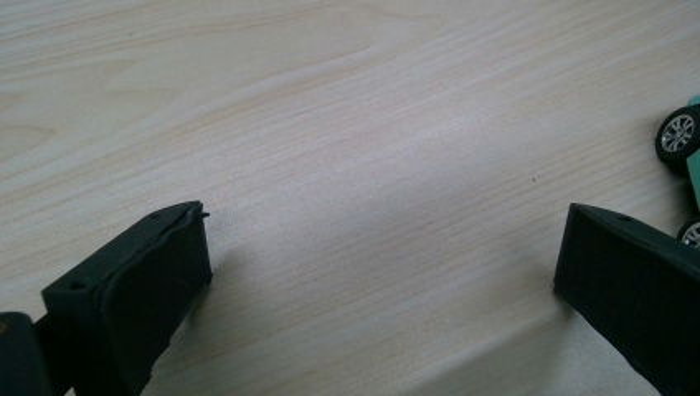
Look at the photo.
[INFO] depth to the spot at column 288, row 96: 13 centimeters
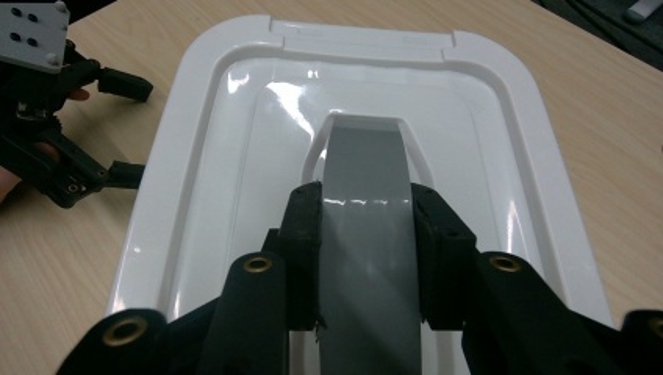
[INFO] depth to the spot at column 144, row 117: 32 centimeters
